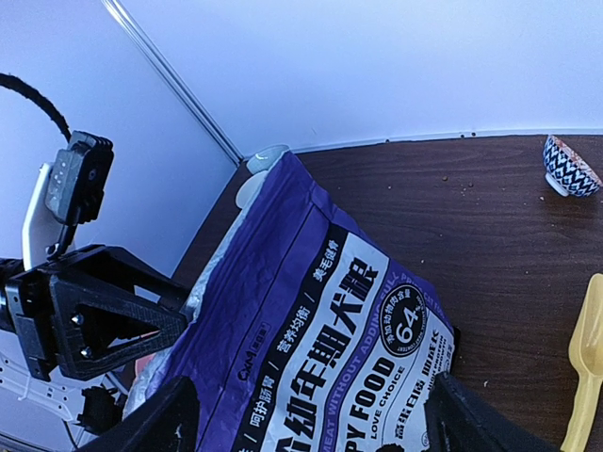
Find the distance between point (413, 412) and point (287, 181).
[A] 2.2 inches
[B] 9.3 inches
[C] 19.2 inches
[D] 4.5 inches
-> [B]
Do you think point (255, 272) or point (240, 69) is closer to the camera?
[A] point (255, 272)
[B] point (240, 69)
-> [A]
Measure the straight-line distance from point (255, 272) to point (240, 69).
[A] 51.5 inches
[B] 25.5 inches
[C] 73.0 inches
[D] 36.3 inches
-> [B]
